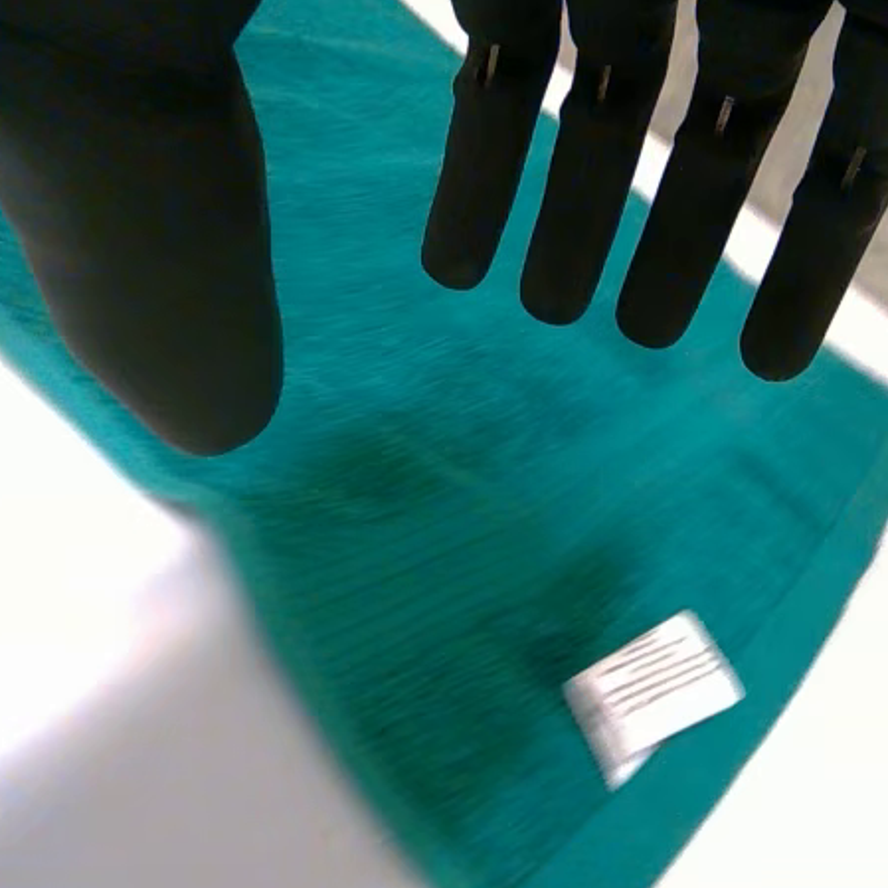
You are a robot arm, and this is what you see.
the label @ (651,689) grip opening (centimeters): 2.6
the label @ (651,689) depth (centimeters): 20.9
